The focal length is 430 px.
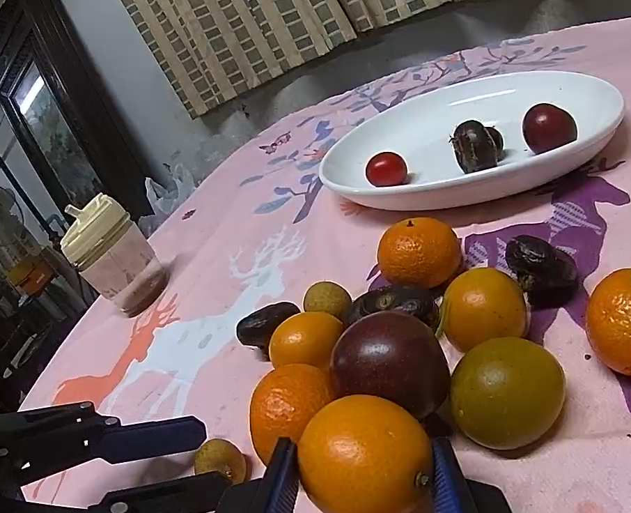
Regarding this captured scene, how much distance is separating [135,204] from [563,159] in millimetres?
1694

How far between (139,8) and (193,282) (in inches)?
53.02

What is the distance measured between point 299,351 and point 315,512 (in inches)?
2.97

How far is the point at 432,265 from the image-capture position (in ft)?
0.679

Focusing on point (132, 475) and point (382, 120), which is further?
point (382, 120)

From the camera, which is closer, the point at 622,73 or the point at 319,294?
the point at 319,294

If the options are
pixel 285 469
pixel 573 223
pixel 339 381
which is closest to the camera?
pixel 285 469

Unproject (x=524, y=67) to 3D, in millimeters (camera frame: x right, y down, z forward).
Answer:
(264, -267, 488)

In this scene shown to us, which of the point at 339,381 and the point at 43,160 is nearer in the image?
the point at 339,381

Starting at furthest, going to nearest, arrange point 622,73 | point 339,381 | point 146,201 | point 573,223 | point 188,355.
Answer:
point 146,201, point 622,73, point 188,355, point 573,223, point 339,381

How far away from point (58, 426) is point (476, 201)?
26.7cm

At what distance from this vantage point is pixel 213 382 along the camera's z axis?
9.99 inches

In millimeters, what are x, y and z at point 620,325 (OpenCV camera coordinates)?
(102, 19, 117)

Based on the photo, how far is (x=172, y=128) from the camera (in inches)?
63.56

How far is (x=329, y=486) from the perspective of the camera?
10.0cm

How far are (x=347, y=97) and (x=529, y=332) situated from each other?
68.8 centimetres

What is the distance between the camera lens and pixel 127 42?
1421mm

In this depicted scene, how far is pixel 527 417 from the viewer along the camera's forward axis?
0.371 ft

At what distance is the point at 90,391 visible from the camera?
0.345 m

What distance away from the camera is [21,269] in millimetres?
2508

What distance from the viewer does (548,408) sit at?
0.113 m

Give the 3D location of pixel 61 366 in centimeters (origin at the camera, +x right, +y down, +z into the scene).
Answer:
(-30.8, 11.4, 43.8)

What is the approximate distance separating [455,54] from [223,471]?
0.725 meters
